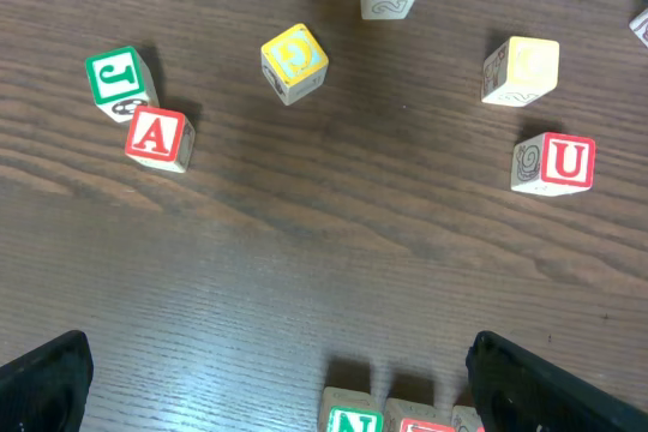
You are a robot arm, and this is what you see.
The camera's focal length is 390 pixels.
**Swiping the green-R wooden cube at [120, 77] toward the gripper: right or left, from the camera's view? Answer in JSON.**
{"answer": "right"}

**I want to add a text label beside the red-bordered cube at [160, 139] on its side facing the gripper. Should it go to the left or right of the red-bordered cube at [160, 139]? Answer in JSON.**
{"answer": "right"}

